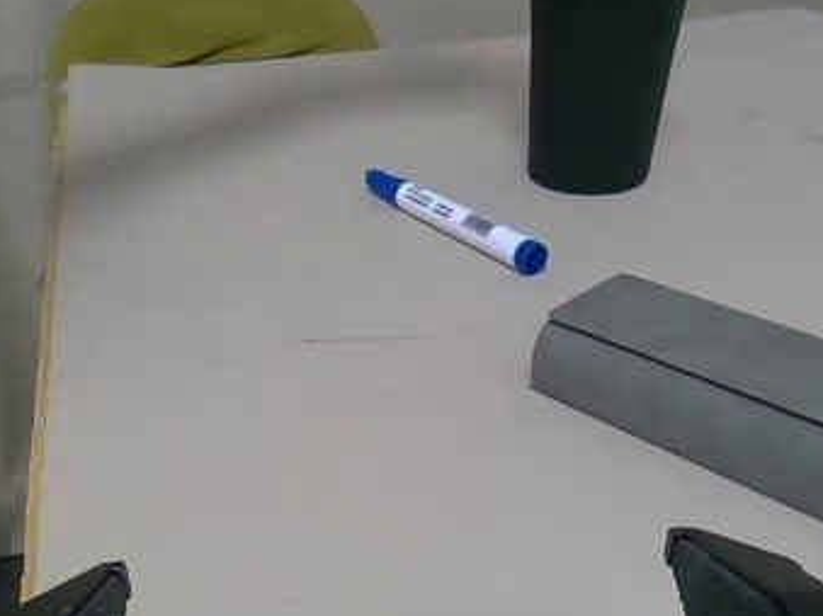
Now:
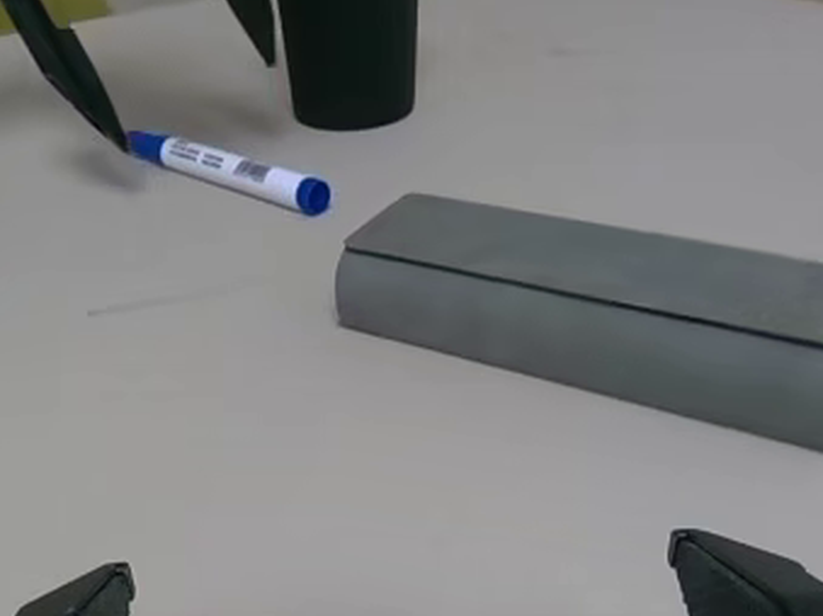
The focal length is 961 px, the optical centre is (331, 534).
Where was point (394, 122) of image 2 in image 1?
[624, 191]
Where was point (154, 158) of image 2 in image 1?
[389, 199]
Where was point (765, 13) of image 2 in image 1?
out of view
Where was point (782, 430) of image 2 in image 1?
out of view
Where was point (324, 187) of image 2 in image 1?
[542, 251]
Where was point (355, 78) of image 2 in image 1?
[590, 146]
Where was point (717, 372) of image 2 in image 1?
out of view
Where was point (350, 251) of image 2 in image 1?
[553, 322]
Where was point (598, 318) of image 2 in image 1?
[777, 426]
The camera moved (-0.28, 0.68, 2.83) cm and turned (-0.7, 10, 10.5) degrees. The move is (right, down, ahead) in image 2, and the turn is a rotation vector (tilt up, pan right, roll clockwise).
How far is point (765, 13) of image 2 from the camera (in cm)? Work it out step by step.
Match in image 1: out of view, so can't triangulate
Depth by eye ≈ 57.7 cm
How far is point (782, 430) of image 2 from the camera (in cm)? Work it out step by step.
Match in image 1: out of view, so can't triangulate
Depth by eye ≈ 25.2 cm
